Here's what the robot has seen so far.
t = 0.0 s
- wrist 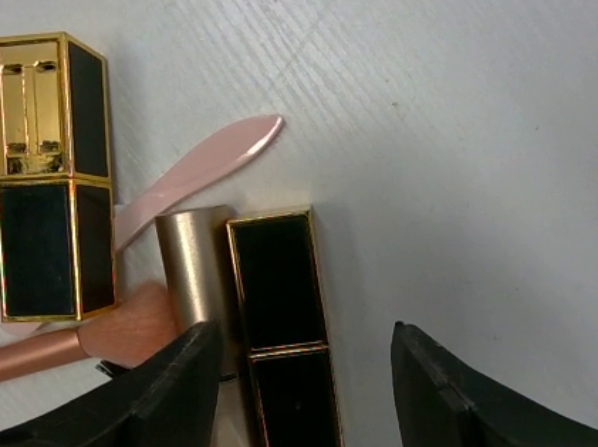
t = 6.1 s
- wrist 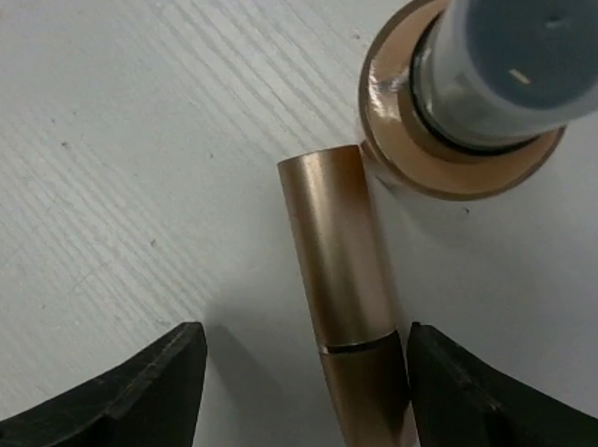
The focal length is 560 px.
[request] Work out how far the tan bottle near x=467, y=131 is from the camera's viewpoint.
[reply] 7.3 cm
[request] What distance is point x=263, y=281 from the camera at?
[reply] 15.3 cm
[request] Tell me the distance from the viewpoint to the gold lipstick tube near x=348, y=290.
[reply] 13.3 cm
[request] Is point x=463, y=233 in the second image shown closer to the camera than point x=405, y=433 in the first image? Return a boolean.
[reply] false
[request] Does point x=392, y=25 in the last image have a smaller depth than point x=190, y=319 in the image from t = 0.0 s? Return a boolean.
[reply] true
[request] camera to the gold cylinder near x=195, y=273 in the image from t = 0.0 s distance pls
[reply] 15.1 cm
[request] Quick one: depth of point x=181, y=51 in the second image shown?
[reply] 15.0 cm
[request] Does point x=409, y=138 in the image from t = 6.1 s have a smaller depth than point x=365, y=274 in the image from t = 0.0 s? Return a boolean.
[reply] true
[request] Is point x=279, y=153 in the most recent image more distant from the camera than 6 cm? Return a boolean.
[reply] true
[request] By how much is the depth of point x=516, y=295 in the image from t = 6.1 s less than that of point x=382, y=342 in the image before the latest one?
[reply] 2.3 cm
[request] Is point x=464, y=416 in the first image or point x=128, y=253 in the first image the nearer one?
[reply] point x=464, y=416 in the first image
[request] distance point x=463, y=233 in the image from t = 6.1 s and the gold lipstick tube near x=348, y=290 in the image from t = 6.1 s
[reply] 3.7 cm
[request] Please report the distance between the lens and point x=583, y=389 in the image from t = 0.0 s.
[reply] 16.8 cm
